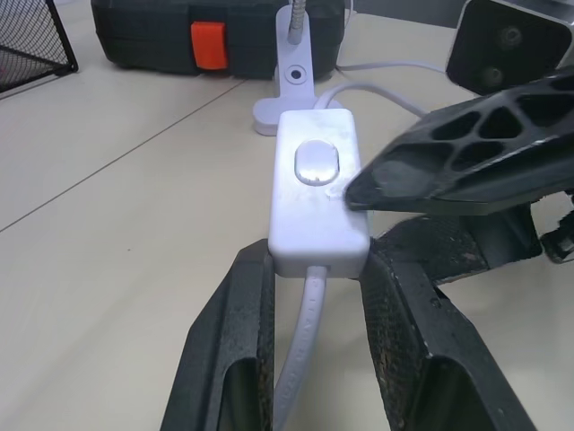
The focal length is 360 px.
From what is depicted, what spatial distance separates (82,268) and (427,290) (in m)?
0.178

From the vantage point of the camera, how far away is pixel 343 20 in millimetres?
332

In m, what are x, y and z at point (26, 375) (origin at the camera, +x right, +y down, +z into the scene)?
(-0.108, 0.066, 0.145)

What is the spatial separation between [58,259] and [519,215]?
0.218 metres

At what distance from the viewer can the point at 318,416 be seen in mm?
136

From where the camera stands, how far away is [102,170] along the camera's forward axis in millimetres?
245

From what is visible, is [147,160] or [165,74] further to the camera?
[165,74]

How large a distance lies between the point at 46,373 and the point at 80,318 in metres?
0.026

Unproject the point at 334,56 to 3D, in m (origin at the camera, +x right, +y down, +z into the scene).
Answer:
(0.047, -0.159, 0.348)

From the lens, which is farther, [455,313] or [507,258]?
[507,258]

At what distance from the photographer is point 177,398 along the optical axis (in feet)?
0.181

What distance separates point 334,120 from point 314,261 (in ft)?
0.157

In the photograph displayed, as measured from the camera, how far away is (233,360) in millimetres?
58

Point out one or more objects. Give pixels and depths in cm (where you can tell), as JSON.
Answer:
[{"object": "thin white cord", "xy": [300, 349]}, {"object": "small white switch", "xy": [319, 193], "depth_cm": 9.4}]

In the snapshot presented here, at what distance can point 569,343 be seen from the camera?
161 millimetres

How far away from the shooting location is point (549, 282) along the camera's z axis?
18.3 cm

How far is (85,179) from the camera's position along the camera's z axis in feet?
0.786

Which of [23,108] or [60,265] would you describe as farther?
[23,108]
